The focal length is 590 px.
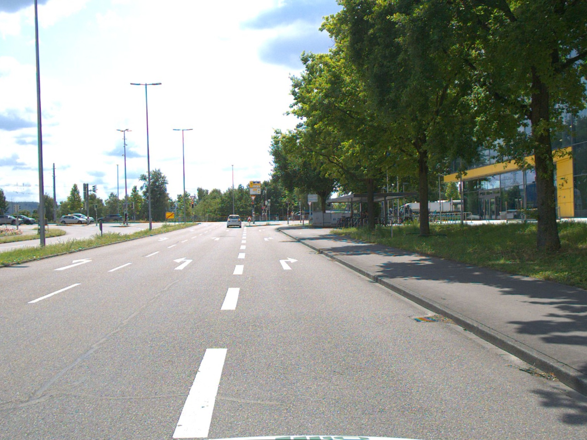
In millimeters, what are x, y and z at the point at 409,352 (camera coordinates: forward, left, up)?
(6929, -1354, -1477)

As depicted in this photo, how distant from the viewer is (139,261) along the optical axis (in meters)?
20.8

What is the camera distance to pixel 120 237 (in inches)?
1489

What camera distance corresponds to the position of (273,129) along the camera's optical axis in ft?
133

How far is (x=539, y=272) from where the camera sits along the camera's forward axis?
13.0m

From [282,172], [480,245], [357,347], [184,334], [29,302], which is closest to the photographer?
[357,347]

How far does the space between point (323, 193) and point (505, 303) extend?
5579cm

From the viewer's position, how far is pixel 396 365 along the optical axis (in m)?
6.24

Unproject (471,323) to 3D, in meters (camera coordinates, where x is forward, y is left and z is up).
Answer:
(8.32, -2.49, -1.38)

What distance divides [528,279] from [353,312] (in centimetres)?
477

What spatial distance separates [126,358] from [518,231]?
21426 mm

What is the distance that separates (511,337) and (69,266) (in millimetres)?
14808

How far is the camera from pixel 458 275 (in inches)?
539

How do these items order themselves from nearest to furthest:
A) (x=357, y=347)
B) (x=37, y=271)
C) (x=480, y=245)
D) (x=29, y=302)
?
(x=357, y=347) < (x=29, y=302) < (x=37, y=271) < (x=480, y=245)

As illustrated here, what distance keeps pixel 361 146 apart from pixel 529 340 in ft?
75.7

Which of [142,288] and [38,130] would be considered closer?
[142,288]

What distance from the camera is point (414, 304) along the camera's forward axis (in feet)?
35.0

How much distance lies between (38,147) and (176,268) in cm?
1002

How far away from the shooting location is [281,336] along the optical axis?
7.85 meters

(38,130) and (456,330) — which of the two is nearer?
(456,330)

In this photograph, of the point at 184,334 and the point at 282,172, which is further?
the point at 282,172

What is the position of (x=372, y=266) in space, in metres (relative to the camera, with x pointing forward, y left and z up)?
(17.17, -2.30, -1.27)

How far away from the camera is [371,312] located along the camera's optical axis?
974cm
